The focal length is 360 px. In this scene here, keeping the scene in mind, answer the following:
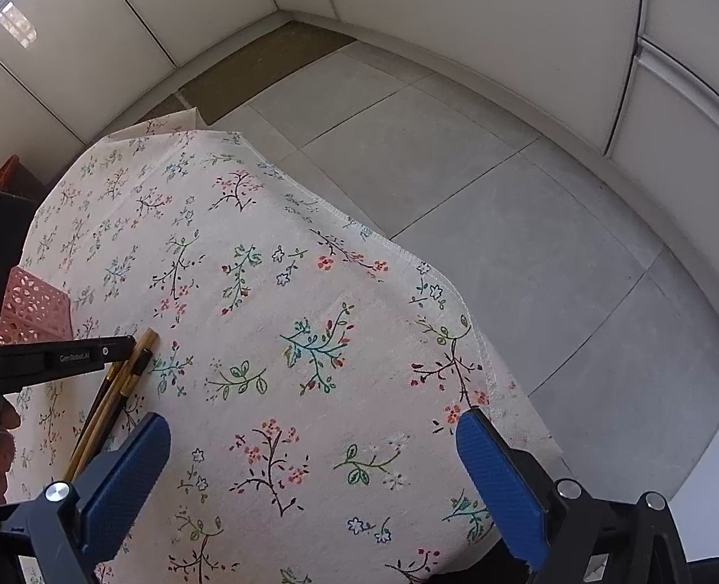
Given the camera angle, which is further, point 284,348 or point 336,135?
point 336,135

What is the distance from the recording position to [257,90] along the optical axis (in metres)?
0.831

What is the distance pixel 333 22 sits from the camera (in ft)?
2.724

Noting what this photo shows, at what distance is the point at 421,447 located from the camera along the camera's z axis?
169 mm

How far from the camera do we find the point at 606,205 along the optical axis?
18.98 inches

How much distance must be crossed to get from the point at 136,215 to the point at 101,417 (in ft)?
0.671

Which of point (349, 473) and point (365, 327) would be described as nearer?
point (349, 473)

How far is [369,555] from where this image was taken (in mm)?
149

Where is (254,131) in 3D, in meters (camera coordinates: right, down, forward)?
(-0.231, -0.375, 0.741)

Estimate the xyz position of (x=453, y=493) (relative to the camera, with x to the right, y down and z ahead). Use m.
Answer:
(0.051, 0.100, 0.155)

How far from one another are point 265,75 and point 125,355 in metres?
0.927

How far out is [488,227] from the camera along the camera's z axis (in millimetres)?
512

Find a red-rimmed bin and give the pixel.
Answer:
(11,172)

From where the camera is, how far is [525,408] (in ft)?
0.541

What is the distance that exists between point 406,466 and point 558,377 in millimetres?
336

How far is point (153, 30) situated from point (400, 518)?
128.0 centimetres

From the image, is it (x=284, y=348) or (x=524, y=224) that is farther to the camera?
(x=524, y=224)

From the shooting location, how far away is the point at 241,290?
234 millimetres
